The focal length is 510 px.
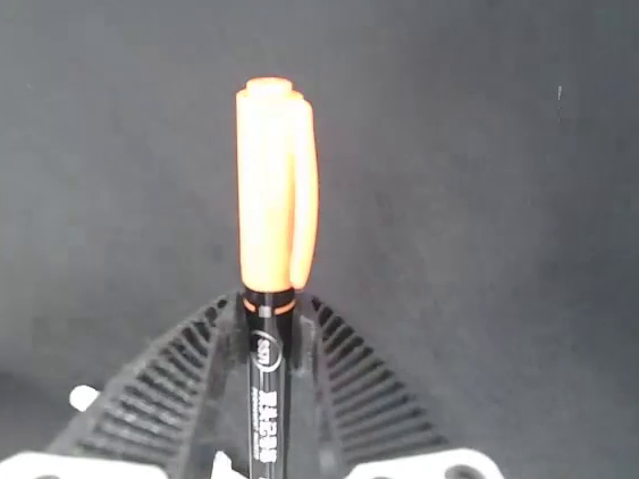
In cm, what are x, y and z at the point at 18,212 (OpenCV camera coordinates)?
(-14.4, -1.3, 24.2)

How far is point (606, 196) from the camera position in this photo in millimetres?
192

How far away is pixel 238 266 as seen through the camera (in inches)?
8.82

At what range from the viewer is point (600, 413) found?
0.203m

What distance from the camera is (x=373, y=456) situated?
85 mm

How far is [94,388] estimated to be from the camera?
0.246m

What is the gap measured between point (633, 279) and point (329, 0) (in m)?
0.156

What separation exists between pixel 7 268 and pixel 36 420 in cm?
7.8

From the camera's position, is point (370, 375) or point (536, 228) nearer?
point (370, 375)

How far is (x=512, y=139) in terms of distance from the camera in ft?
0.642

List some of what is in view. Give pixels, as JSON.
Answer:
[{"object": "pen", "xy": [272, 257]}]

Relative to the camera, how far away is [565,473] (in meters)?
0.208

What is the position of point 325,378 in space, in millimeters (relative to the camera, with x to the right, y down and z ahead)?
(1, 27, 101)

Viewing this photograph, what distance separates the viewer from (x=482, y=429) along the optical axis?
21.2 cm

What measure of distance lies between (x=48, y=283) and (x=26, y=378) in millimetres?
52

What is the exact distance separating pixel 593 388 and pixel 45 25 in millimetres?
275

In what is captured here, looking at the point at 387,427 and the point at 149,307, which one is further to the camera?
the point at 149,307
